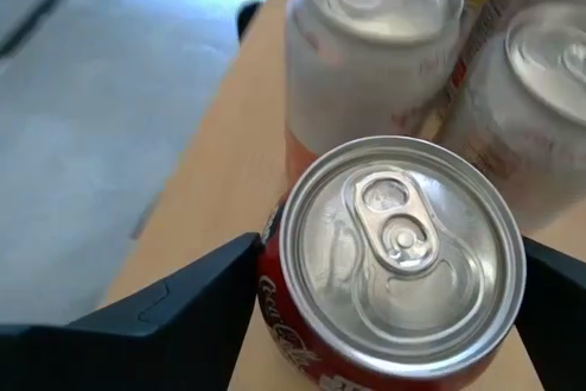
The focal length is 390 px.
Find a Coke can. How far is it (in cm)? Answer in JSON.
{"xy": [373, 14], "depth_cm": 12.1}
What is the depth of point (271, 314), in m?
0.091
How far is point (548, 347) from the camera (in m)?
0.080
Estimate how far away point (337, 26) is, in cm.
11.9
